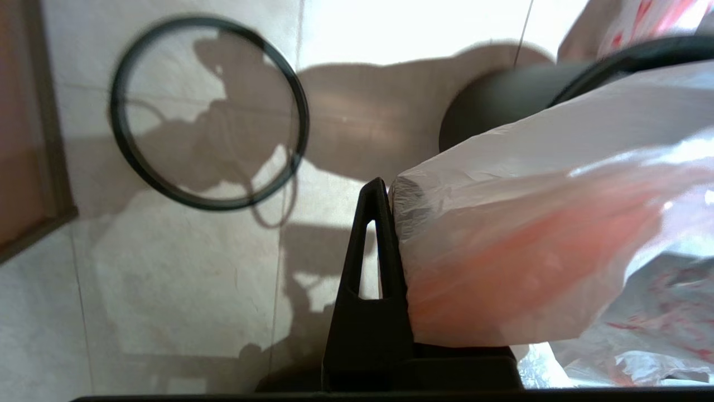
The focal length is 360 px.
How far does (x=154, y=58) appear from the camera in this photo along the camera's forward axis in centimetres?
45.9

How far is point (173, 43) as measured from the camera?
456 mm

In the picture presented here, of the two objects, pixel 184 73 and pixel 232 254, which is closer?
pixel 184 73

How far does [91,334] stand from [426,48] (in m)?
0.684

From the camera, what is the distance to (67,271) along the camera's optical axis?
0.554 m

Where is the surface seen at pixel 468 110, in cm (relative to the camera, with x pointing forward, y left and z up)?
(48.3, -14.6, 12.6)

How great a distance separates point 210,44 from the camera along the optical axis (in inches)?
18.08

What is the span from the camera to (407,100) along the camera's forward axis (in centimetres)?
50.9

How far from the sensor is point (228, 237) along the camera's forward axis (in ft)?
1.823

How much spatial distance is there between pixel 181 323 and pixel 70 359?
0.644ft

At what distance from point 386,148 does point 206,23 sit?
281mm

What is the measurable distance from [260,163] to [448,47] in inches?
11.95

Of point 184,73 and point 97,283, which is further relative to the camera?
point 97,283

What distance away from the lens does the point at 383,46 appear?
1.584 feet

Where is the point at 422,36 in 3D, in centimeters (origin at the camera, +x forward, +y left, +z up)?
(48.3, -8.6, 22.4)

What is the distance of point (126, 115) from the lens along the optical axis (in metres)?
0.480

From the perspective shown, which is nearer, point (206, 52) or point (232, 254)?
point (206, 52)

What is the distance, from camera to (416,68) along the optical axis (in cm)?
49.6

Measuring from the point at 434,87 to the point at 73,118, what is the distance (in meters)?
0.486

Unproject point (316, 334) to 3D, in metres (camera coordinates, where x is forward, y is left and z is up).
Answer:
(0.632, 0.072, -0.224)

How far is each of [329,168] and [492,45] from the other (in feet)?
0.918
